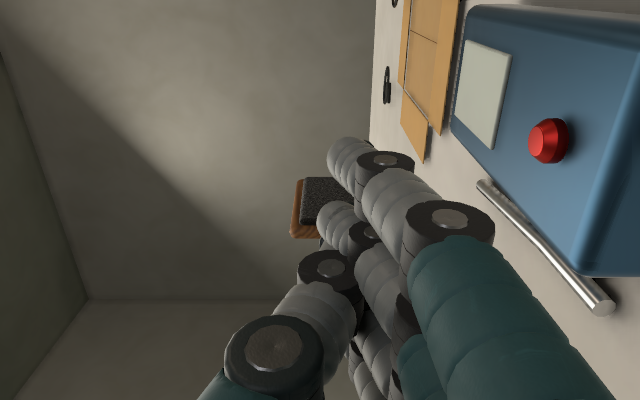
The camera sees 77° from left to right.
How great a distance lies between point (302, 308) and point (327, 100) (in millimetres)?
2924

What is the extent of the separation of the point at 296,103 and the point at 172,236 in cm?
160.5

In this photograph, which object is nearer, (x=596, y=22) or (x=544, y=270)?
(x=596, y=22)

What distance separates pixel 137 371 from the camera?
310.4 cm

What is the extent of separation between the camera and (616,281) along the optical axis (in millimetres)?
177

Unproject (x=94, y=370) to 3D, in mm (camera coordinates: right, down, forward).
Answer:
(-1745, 1319, 3115)

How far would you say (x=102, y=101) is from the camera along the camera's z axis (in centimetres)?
295.0

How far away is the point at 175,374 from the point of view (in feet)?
10.095

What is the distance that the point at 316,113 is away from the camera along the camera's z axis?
297.5 centimetres

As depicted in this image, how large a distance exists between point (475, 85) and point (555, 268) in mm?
113

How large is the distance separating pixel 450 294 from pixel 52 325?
407.7 centimetres

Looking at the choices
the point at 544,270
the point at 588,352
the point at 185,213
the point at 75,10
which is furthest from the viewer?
the point at 185,213

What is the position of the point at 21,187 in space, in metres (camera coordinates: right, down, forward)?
(-2.214, -0.093, 2.986)

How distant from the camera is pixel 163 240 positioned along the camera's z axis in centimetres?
351.3

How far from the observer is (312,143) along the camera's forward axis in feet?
10.118

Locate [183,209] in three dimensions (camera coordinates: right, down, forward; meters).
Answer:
(-1.141, 0.079, 3.366)

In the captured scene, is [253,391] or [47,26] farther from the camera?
[47,26]

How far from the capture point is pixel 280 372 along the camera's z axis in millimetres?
86

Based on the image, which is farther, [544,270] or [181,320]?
[181,320]

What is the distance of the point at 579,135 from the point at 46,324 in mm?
3999

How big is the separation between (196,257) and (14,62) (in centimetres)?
196.6

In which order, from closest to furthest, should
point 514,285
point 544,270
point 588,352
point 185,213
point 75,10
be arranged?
point 514,285 < point 588,352 < point 544,270 < point 75,10 < point 185,213

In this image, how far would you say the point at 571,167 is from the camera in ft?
0.499
